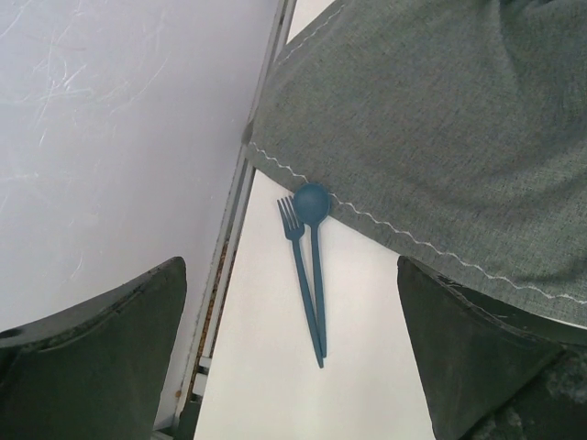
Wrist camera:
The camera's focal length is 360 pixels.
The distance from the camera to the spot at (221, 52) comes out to forty-eight centimetres.
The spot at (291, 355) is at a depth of thirty-five centimetres.
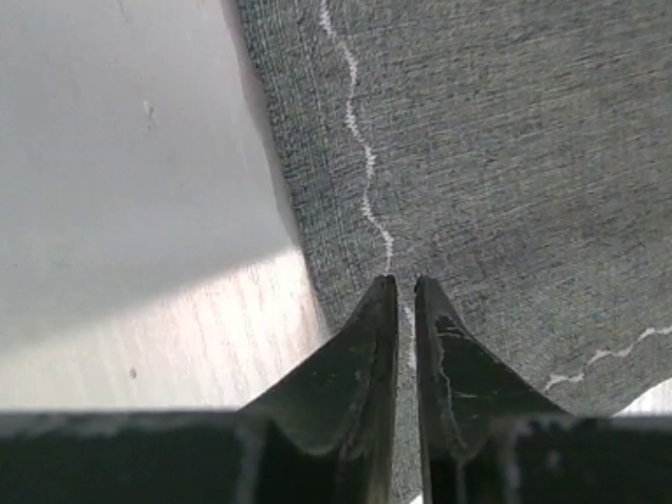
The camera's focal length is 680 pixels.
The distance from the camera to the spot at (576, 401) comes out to twenty-two centimetres.
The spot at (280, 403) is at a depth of eight centimetres.
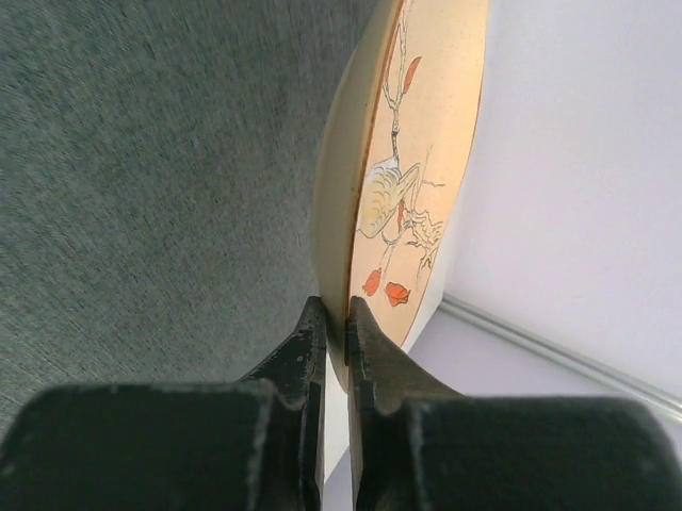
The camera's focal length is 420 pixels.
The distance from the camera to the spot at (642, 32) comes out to thirty-nine centimetres.
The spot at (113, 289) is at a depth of nineteen centimetres.
